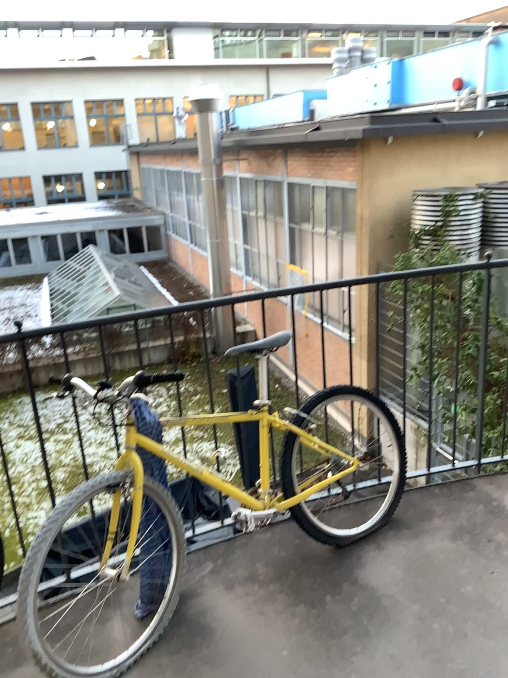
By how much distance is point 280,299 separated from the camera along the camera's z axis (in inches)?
88.2

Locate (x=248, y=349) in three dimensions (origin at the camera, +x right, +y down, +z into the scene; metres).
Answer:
(-0.02, 0.07, 2.17)

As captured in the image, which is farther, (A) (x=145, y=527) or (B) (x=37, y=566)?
(A) (x=145, y=527)

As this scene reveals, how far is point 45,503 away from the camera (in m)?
1.90

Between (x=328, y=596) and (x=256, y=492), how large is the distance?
1.44ft

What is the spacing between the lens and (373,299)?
2361 millimetres

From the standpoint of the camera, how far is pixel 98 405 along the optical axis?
1854 millimetres

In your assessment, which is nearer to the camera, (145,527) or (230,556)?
(145,527)

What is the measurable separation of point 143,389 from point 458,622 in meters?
1.32

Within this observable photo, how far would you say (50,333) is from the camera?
1894mm

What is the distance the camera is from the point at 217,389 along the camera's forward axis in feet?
6.90

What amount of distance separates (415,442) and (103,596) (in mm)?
1546

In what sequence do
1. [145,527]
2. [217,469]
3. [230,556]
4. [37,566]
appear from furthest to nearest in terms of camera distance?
1. [230,556]
2. [217,469]
3. [145,527]
4. [37,566]

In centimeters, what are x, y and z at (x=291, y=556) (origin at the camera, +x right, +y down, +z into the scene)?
(15, 89, 223)

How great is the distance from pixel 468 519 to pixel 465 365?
0.66 metres

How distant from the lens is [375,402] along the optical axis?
2.45 meters

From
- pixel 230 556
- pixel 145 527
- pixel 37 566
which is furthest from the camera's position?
pixel 230 556

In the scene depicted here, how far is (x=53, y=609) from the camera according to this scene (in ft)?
5.72

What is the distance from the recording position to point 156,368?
206cm

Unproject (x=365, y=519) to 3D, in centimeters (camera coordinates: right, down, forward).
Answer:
(48, 81, 242)

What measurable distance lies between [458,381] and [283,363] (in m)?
0.86

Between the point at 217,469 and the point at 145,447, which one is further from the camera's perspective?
the point at 217,469

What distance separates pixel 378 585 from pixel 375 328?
1.00 m
